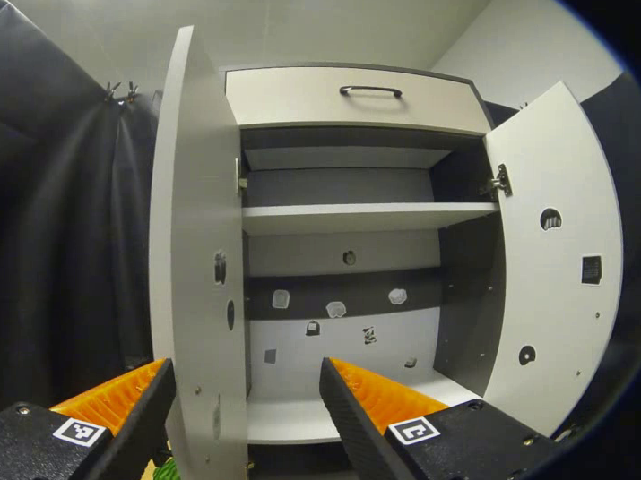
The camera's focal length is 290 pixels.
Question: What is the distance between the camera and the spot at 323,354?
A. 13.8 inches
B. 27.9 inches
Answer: B.

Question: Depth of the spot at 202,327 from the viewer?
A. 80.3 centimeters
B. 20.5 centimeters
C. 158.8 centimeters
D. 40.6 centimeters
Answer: B.

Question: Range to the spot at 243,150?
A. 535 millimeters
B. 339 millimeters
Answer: A.

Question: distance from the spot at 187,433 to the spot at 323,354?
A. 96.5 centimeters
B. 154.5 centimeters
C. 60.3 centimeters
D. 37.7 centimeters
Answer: C.

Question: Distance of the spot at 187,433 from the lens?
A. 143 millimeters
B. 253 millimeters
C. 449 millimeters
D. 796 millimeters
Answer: A.

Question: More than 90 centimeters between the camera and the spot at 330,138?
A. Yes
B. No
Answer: B.

